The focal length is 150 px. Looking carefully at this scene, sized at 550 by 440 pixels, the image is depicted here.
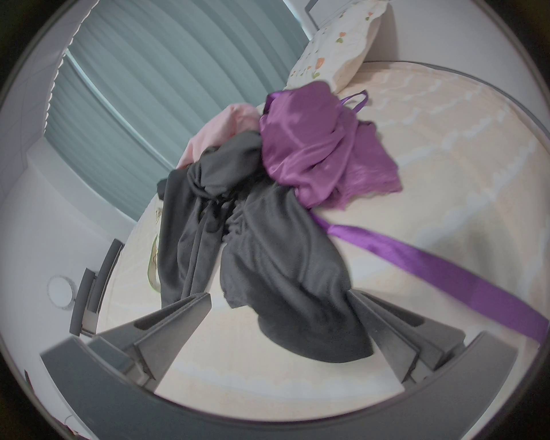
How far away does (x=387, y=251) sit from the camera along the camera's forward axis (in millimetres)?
87

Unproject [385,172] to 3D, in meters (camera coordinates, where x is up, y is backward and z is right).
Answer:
(0.041, -0.107, 0.097)

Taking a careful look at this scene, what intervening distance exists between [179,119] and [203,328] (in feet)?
5.369

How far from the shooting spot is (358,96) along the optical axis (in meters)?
0.227

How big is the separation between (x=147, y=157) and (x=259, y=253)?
6.508 ft

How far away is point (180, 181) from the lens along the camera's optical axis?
0.687 feet

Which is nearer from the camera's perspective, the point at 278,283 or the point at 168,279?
the point at 278,283

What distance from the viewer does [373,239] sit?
9.6cm

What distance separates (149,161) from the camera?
132.6 cm

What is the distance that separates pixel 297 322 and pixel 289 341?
0.044 ft

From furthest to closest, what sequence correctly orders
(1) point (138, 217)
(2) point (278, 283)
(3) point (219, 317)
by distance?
(1) point (138, 217) > (3) point (219, 317) > (2) point (278, 283)

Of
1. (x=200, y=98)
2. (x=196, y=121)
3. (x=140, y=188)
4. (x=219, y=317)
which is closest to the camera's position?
(x=219, y=317)

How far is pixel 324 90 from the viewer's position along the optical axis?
10.8 cm

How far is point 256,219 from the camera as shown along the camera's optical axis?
0.494ft

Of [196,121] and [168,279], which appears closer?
[168,279]

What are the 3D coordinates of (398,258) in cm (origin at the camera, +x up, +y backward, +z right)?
(-2.6, -8.0, 8.4)

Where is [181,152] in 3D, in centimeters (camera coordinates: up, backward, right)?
(71.8, -132.8, -98.0)

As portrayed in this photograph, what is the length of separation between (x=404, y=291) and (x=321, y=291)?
0.056 m

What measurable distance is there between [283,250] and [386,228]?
3.33 inches

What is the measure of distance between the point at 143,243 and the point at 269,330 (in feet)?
2.210

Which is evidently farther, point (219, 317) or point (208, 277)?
point (208, 277)

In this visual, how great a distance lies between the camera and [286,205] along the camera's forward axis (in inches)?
5.83

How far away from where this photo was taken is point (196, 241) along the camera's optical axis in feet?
0.580
